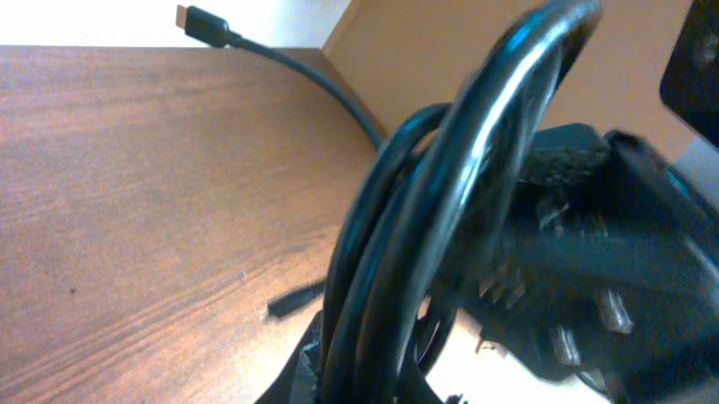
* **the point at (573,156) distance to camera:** 0.13 meters
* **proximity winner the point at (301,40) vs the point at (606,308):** the point at (606,308)
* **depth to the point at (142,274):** 0.40 meters
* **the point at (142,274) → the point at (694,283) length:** 0.46 meters
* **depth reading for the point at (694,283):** 0.09 meters
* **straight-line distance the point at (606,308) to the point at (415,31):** 0.80 meters
